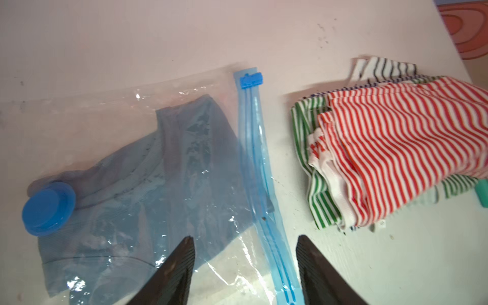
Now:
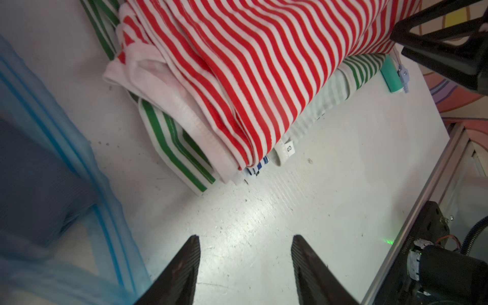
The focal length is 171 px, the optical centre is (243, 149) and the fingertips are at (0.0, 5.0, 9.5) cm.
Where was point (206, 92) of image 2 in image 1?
[353, 181]
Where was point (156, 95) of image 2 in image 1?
[329, 176]
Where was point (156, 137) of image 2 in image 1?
[313, 190]
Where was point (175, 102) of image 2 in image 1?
[335, 181]
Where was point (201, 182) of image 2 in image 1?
[324, 222]
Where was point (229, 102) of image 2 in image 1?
[364, 190]
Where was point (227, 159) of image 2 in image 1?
[351, 217]
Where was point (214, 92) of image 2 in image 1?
[357, 182]
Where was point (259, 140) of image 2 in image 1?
[373, 215]
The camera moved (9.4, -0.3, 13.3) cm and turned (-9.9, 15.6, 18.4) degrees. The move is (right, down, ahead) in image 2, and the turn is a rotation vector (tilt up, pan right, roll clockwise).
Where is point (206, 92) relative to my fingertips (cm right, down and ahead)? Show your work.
Same point in image 1: (353, 181)
Lens distortion: small
Without the rotation = (353, 181) rotated by (9.9, -15.6, -18.4) degrees = (296, 124)
Parallax in x = 296 - 206 = 90 px
Pixels from centre = 296 - 243 = 53 px
Depth = (focal length * move right - pixels from centre * move ahead) / parallax = (171 * 9.4 - 53 * 13.3) / 90 = (1607.4 - 704.9) / 90 = 902.5 / 90 = 10.0 cm
Right of the camera ≈ -2.2 cm
Down from the camera ≈ -3.2 cm
Offset = (right, down, depth) - fingertips = (-2.2, -3.2, 10.0) - (0.0, 5.0, 9.5) = (-2.2, -8.2, 0.5) cm
Between the fingers? no
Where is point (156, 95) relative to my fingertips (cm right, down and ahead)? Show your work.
Same point in image 1: (329, 176)
Lens distortion: small
Without the rotation = (329, 176) rotated by (9.9, -15.6, -18.4) degrees = (276, 127)
Parallax in x = 276 - 156 = 120 px
Pixels from centre = 276 - 243 = 33 px
Depth = (focal length * move right - pixels from centre * move ahead) / parallax = (171 * 9.4 - 33 * 13.3) / 120 = (1607.4 - 438.9) / 120 = 1168.5 / 120 = 9.7 cm
Right of the camera ≈ -5.0 cm
Down from the camera ≈ -2.9 cm
Offset = (right, down, depth) - fingertips = (-5.0, -2.9, 9.7) - (0.0, 5.0, 9.5) = (-5.0, -7.9, 0.2) cm
Between the fingers? no
